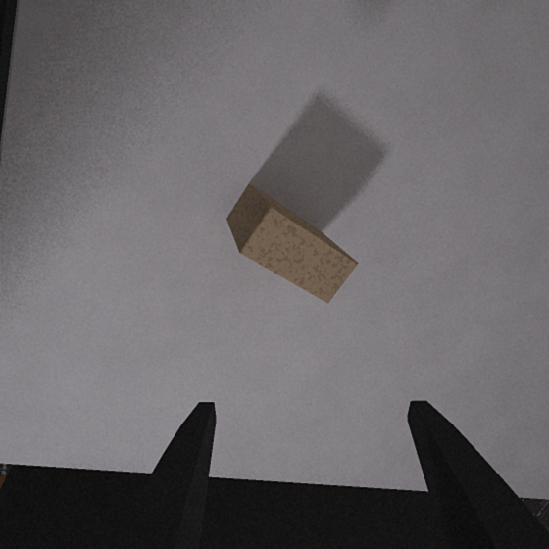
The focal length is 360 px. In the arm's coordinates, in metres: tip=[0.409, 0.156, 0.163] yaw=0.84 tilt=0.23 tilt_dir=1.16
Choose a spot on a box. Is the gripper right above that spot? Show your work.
Box: at (288, 244)
Going straight down, the gripper lands at: (238, 237)
Gap right in the image ≈ 0.021 m
Gap up in the image ≈ 0.019 m
Image right, in the arm's axes = (cos(yaw), sin(yaw)) = (cos(0.84), sin(0.84)) = (0.667, 0.745)
Image up, in the arm's axes = (-sin(yaw), cos(yaw)) = (-0.745, 0.667)
Move = gap right × image right + gap up × image up = 0.021 × (0.667, 0.745) + 0.019 × (-0.745, 0.667) = (0.000, 0.028) m
New position = tip + move = (0.409, 0.156) + (0.000, 0.028) = (0.409, 0.184) m
Length of the move = √(0.000² + 0.028²) = 0.028 m
Lined up (within 0.02 m)? 0.028 ≥ 0.02, so no
